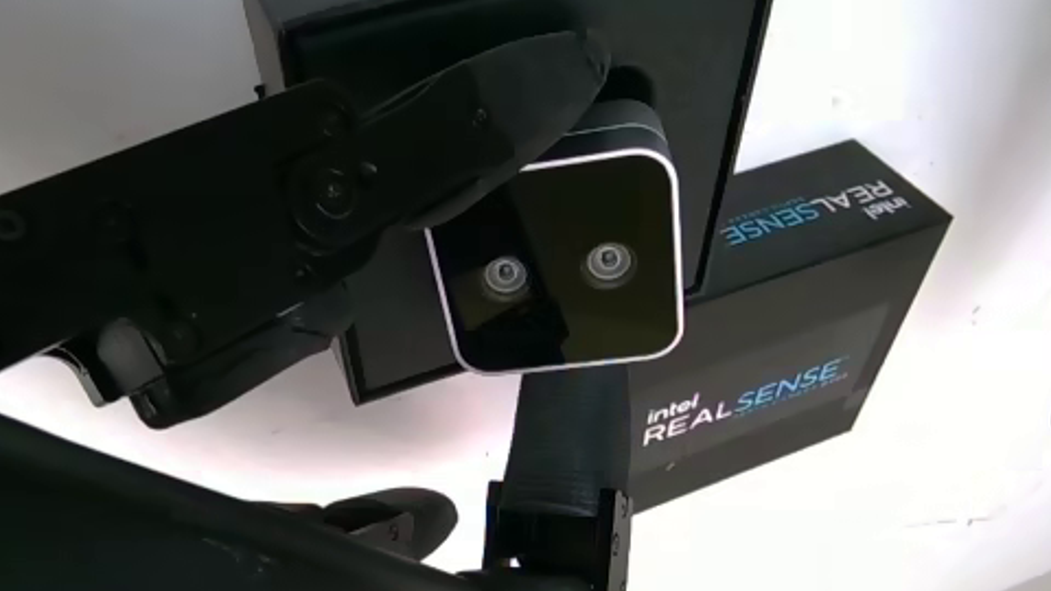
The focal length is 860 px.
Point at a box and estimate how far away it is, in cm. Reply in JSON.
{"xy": [828, 239], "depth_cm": 21.6}
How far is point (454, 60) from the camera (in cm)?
13.6
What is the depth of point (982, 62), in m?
0.24
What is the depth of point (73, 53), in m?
0.15
